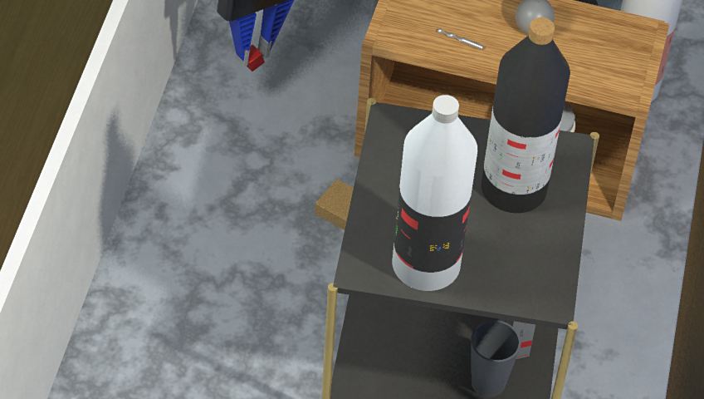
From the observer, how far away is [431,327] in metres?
2.821

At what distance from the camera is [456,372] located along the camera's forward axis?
2.776 metres

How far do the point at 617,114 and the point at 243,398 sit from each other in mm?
765

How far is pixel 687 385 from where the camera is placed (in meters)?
3.888

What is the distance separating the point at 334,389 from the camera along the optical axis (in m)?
2.750

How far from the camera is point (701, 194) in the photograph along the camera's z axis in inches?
164.88

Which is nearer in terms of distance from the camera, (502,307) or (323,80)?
(502,307)

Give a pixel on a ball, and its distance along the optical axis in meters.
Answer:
(532,12), 2.810 meters

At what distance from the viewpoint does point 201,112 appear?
10.059 ft

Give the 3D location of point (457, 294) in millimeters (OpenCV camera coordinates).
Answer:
(134, 121, 2488)

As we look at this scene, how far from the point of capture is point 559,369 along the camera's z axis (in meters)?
2.539

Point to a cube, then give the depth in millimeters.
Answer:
(255, 58), 2945 millimeters

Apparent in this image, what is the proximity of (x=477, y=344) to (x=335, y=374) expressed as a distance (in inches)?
8.15

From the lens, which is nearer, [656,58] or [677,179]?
[656,58]

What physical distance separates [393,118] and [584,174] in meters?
0.269

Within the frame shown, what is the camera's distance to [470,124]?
2.663 m

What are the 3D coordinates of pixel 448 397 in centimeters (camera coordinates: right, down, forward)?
(13.6, 27.8, 275.0)

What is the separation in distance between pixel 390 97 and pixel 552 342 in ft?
1.658

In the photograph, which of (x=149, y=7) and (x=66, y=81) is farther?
(x=66, y=81)
